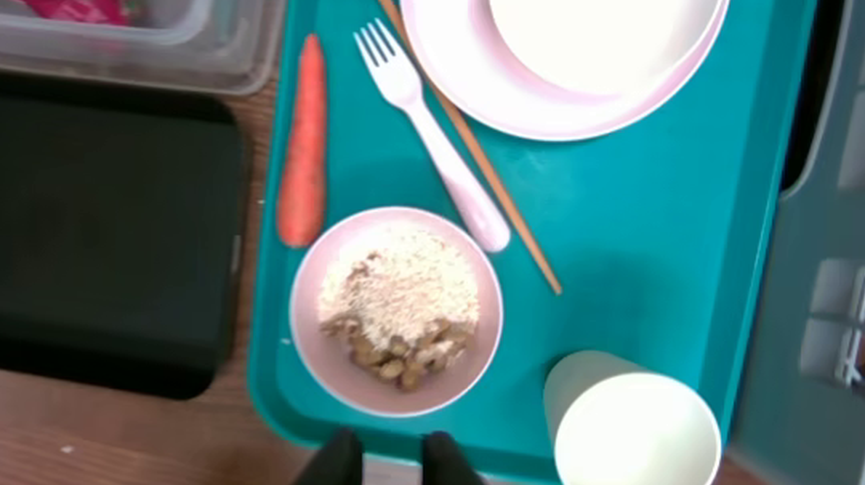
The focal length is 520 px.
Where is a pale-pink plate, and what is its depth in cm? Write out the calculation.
Pixel: (350, 381)
Edges: (396, 207), (396, 416)
Apparent span = 416 - 207 = 209 px
True span: about 12.1 cm
Depth = focal length * true span / apparent span = 520 * 12.1 / 209 = 30.1 cm
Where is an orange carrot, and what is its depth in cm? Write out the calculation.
Pixel: (303, 181)
Edges: (298, 246), (313, 34)
Apparent span = sqrt((313 - 298)^2 + (246 - 34)^2) = 213 px
True span: about 13.2 cm
Depth = focal length * true span / apparent span = 520 * 13.2 / 213 = 32.2 cm
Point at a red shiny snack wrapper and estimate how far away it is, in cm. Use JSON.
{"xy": [55, 5], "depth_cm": 30.7}
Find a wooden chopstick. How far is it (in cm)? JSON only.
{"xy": [402, 36], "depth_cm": 32.2}
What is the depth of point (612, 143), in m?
0.318
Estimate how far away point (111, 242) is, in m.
0.354
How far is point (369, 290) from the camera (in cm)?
31.8
